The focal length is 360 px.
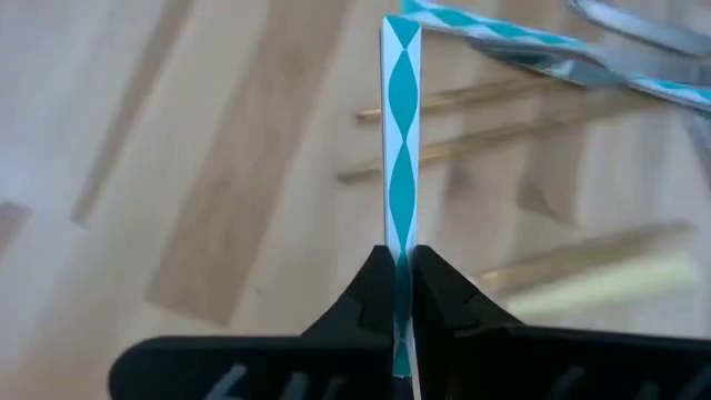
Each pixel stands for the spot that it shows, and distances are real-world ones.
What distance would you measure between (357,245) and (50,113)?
182 millimetres

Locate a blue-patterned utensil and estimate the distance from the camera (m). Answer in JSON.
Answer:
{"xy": [399, 167], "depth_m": 0.094}

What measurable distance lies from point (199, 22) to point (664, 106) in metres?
0.299

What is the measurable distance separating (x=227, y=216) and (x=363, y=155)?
0.082 meters

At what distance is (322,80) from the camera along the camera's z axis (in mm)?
214

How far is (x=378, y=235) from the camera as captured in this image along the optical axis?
0.653 feet

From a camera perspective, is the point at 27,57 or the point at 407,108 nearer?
the point at 407,108

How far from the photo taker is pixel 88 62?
0.662 feet

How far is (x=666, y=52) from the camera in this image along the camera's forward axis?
0.788ft

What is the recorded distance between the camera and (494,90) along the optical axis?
223mm

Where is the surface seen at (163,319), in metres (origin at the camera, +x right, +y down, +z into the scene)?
(-0.099, 0.059, 0.180)

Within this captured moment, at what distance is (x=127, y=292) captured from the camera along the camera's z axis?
0.594 ft

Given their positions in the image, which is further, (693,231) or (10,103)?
(693,231)

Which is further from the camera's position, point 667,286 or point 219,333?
point 667,286

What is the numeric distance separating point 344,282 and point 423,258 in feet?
0.349

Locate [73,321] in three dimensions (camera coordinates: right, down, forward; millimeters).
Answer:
(-142, 59, 176)

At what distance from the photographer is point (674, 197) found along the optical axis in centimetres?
22.1

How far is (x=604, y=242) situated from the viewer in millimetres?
210
